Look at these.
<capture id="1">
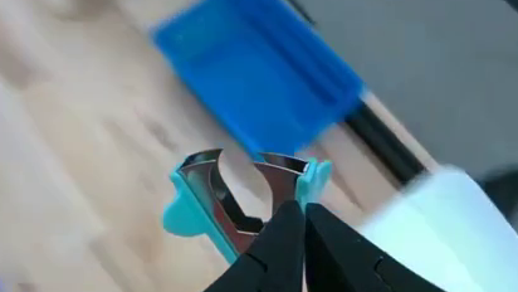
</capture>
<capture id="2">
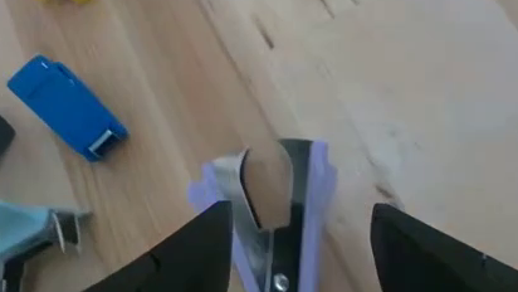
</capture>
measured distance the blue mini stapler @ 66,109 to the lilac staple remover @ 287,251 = 3.6 inches
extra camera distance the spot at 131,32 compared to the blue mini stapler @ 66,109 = 1.1 inches
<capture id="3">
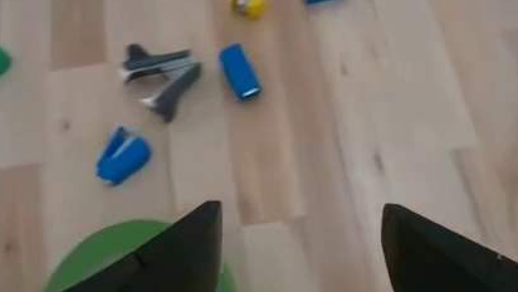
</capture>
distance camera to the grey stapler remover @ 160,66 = 11.9 inches
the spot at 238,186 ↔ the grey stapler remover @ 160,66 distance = 4.1 inches
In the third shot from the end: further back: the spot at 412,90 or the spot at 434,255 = The spot at 412,90
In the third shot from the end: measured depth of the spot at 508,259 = 12.1 inches
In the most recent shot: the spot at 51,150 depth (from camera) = 12.0 inches
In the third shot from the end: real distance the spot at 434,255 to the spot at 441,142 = 43.3 inches
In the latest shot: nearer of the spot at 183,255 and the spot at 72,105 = The spot at 183,255
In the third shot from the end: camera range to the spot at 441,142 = 53.0 inches
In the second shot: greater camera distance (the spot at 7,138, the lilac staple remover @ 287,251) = The spot at 7,138
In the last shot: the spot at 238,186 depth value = 11.3 inches
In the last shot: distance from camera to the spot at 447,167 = 11.1 inches
